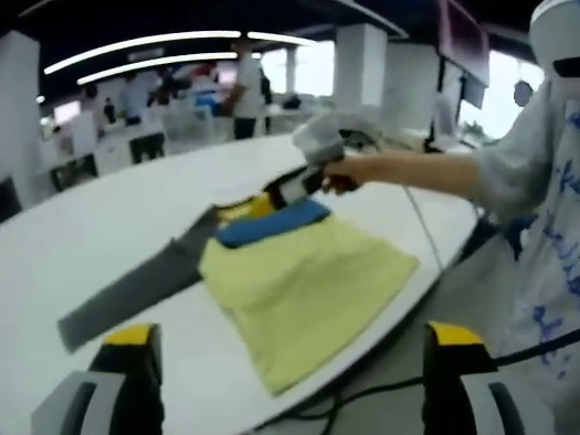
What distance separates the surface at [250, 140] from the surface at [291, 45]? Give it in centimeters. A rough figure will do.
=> About 578 centimeters.
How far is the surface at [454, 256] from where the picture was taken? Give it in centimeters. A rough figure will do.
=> About 46 centimeters.
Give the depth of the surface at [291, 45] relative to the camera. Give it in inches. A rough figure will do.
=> About 203 inches.
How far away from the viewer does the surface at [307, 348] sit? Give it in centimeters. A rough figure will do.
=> About 28 centimeters.
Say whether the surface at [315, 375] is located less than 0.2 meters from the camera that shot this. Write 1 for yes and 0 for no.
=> 0
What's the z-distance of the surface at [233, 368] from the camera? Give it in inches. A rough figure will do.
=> About 10 inches.
